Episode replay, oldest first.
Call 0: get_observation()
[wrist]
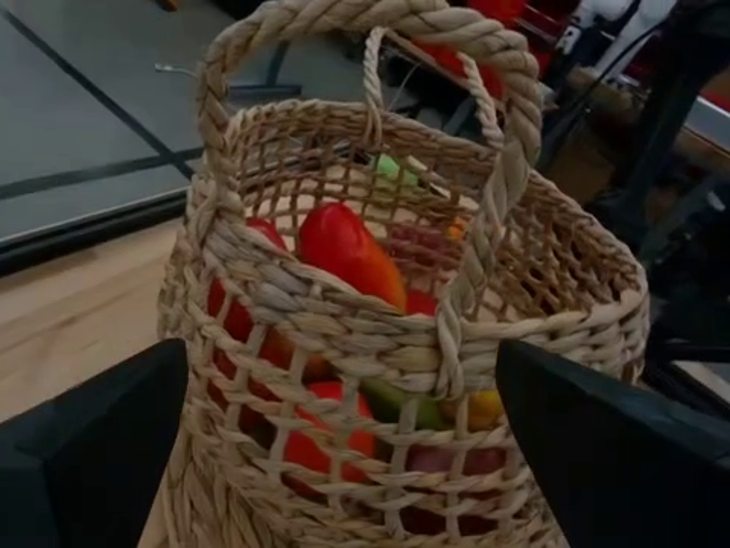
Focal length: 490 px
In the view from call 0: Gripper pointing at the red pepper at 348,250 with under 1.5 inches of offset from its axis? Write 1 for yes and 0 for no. 0
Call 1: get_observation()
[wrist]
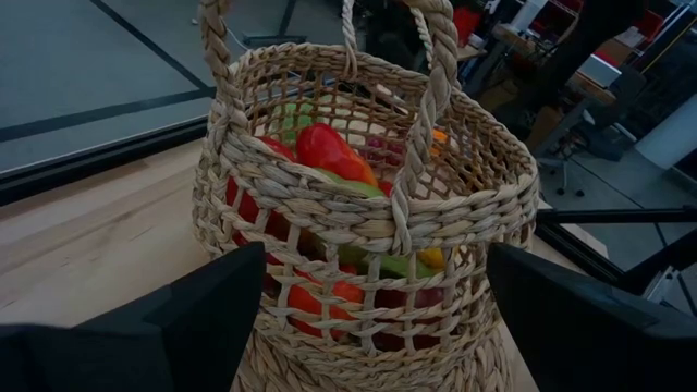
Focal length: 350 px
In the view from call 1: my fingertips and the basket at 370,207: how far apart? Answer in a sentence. It measures 2.9 inches.
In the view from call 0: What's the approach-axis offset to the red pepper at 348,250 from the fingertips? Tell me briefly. Something like 9.7 inches.
